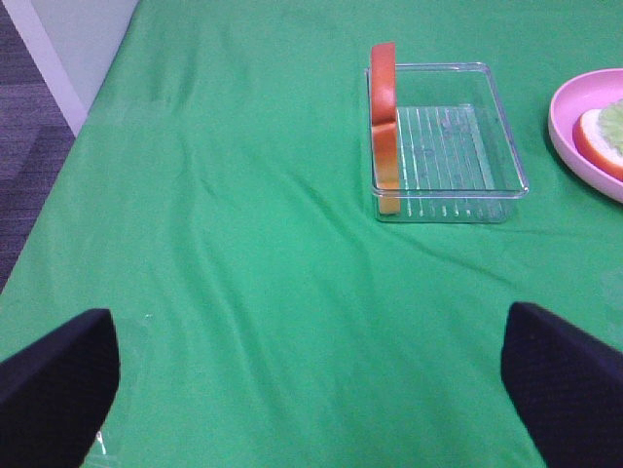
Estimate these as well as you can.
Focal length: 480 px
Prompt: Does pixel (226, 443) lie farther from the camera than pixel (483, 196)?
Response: No

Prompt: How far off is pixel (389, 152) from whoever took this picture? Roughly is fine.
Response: 404 mm

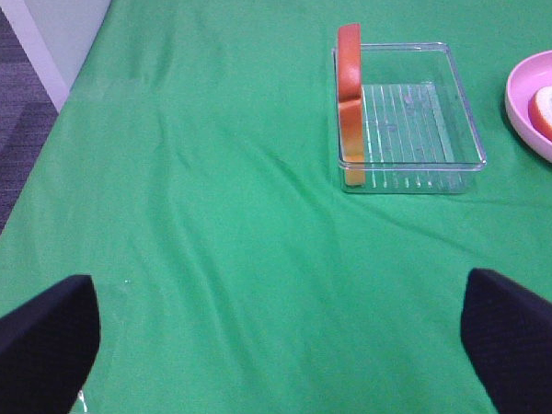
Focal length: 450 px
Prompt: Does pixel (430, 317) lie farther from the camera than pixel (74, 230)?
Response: No

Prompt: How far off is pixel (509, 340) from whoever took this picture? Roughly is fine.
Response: 101 mm

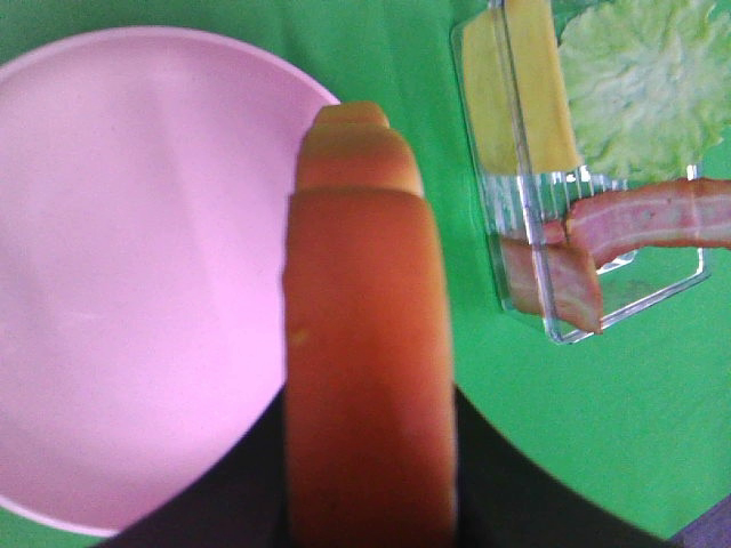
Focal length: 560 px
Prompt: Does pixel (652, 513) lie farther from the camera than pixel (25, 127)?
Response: Yes

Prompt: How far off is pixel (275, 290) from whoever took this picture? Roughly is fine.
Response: 282 mm

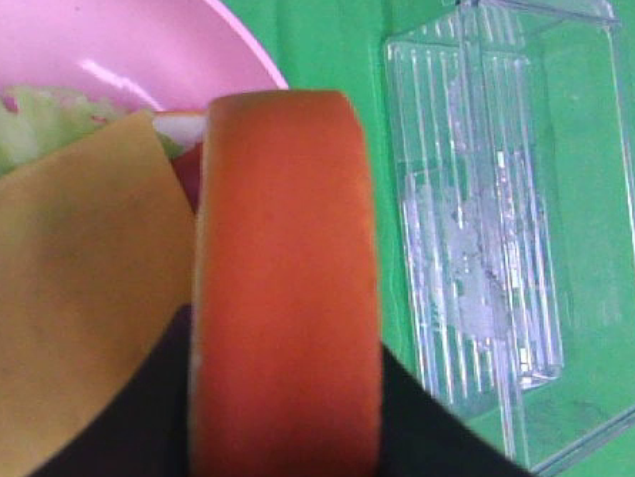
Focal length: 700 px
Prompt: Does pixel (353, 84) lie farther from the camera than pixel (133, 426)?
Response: Yes

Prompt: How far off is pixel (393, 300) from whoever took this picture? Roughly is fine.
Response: 309 mm

